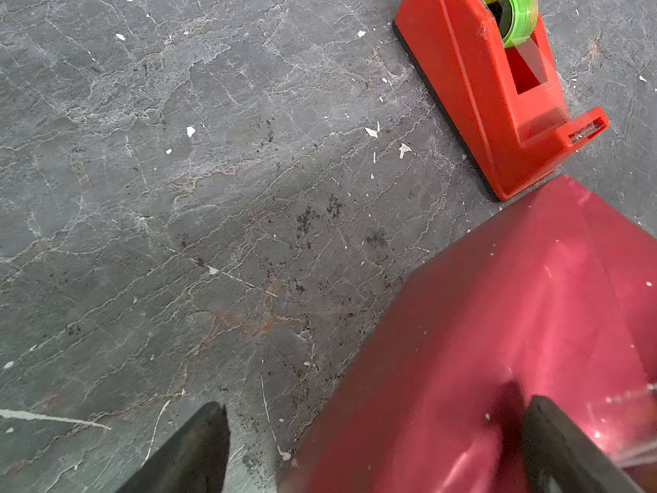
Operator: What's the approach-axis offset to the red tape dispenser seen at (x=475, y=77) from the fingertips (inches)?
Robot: Still 7.6 inches.
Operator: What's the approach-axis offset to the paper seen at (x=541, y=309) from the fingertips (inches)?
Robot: Still 0.7 inches.
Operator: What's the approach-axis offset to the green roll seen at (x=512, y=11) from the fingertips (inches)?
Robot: Still 7.7 inches.
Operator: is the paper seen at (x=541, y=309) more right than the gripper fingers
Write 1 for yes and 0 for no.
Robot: 1
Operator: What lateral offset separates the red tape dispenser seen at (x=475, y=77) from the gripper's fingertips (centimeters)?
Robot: 6.7 centimeters to the right, roughly.
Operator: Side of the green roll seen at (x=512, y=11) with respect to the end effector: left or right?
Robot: I'd say right.
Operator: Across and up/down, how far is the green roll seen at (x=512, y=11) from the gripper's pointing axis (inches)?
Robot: The gripper should go 3.4 inches to the right and 3.3 inches up.
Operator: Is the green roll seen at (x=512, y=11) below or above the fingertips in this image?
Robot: The green roll seen at (x=512, y=11) appears above the fingertips in the image.
